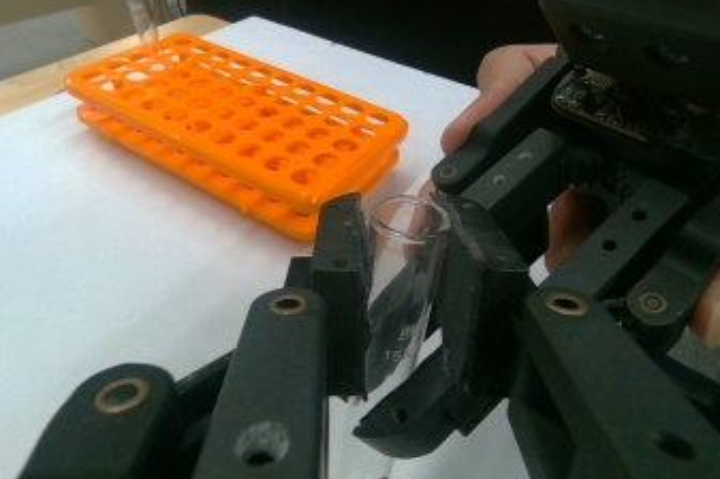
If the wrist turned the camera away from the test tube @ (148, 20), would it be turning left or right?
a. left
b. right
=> b. right
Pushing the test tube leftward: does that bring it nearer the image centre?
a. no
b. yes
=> a. no
